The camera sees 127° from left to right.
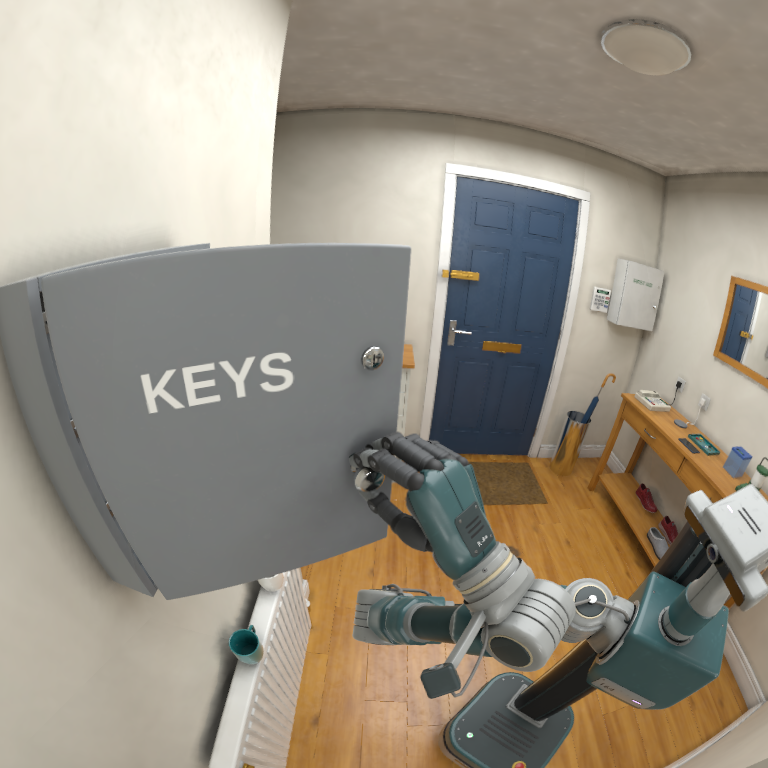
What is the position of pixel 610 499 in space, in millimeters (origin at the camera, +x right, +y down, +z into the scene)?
(1698, 866, 2111)

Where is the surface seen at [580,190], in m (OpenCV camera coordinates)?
(1.286, -1.267, 1.765)

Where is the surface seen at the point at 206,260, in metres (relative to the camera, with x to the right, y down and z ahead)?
(-0.122, -0.085, 0.207)

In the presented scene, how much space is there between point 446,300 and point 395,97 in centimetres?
130.7

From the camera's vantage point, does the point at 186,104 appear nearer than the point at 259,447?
No

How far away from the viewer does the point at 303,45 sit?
882 millimetres

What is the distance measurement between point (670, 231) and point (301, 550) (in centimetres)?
285.2

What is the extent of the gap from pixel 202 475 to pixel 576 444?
2.57 meters

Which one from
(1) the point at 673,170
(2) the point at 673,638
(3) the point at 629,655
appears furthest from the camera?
(1) the point at 673,170

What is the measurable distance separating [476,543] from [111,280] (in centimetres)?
34.0

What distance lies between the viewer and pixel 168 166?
0.36 metres

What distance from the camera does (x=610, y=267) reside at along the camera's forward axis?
77.82 inches

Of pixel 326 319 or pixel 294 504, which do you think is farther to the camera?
pixel 294 504

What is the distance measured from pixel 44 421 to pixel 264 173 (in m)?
0.74

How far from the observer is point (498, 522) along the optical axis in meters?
1.97

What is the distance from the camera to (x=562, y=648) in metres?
1.15

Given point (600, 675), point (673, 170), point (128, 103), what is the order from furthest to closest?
point (673, 170) > point (600, 675) > point (128, 103)

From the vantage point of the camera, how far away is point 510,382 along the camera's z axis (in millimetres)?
2372

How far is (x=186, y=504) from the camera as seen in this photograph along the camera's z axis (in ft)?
0.88

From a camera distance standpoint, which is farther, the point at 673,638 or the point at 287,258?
the point at 673,638

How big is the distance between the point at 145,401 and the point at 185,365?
4.4 cm

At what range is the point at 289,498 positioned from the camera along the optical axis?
32.3 cm

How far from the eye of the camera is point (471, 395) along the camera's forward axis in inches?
95.48
